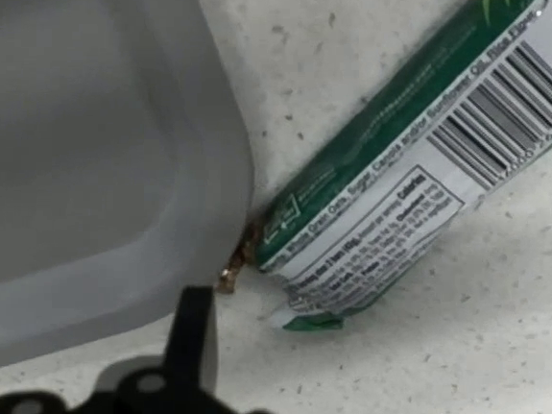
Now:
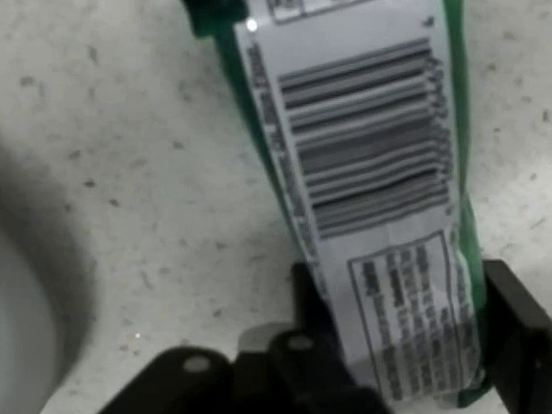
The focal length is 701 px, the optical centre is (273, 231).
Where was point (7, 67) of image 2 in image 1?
[267, 16]
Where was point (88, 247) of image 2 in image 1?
[267, 167]
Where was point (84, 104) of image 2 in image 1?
[311, 54]
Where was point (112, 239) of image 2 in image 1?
[287, 165]
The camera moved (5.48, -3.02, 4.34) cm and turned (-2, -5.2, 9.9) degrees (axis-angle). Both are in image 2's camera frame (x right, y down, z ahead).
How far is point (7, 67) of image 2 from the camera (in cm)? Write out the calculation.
In image 1: (267, 16)
Lens distortion: small
Corrected for the turn = (267, 16) rotated by (2, 5.2, -9.9) degrees = (291, -12)
Shift in x = 291 - 7 = 284 px
Pixels from centre = 291 - 273 = 18 px
Depth = (focal length · move right - pixels from centre · move ahead) / shift = (701 · 5.48 - 18 · 4.34) / 284 = (3841.48 - 78.12) / 284 = 3763.36 / 284 = 13.3 cm
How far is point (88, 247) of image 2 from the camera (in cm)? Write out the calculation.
In image 1: (267, 167)
Lens distortion: small
Corrected for the turn = (267, 167) rotated by (2, 5.2, -9.9) degrees = (317, 139)
Shift in x = 317 - 88 = 229 px
Pixels from centre = 317 - 273 = 44 px
Depth = (focal length · move right - pixels from centre · move ahead) / shift = (701 · 5.48 - 44 · 4.34) / 229 = (3841.48 - 190.96) / 229 = 3650.52 / 229 = 15.9 cm
